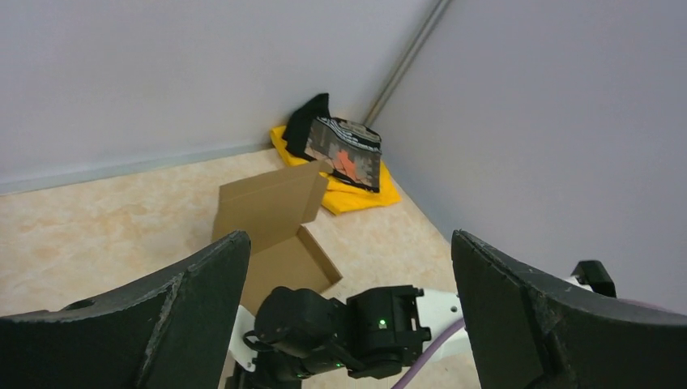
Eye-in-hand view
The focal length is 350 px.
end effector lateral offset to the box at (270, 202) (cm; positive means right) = -13
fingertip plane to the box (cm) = 28
